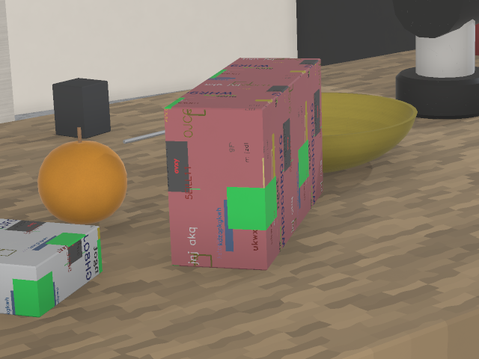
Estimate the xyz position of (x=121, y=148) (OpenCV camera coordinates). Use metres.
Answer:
(-0.099, -0.026, 1.063)

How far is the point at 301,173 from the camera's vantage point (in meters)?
0.833

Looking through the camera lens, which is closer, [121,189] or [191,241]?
[191,241]

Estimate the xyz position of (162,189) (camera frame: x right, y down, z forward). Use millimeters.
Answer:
(-57, 7, 931)

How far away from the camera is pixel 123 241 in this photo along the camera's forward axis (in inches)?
31.90

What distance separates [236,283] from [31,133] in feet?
1.502

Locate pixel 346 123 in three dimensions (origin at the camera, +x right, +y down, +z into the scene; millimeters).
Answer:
(89, -46, 1046)

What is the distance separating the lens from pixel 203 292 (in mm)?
714

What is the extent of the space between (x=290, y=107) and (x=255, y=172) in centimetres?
7.8

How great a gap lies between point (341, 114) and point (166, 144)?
1.110 feet

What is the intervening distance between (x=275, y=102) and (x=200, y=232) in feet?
0.292

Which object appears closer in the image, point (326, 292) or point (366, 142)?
point (326, 292)

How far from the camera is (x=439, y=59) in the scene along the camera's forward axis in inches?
44.51

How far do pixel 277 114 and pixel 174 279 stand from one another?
11.6 centimetres

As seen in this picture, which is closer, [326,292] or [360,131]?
[326,292]

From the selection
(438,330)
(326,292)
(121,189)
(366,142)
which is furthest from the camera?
(366,142)

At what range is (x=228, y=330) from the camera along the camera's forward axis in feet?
2.151

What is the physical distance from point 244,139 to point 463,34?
0.457 meters

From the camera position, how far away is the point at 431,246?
77.9cm

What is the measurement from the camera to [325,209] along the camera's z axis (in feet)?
2.838

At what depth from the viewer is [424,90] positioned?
3.689ft

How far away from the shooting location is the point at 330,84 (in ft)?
4.303

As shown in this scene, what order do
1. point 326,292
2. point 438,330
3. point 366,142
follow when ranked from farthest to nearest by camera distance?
1. point 366,142
2. point 326,292
3. point 438,330
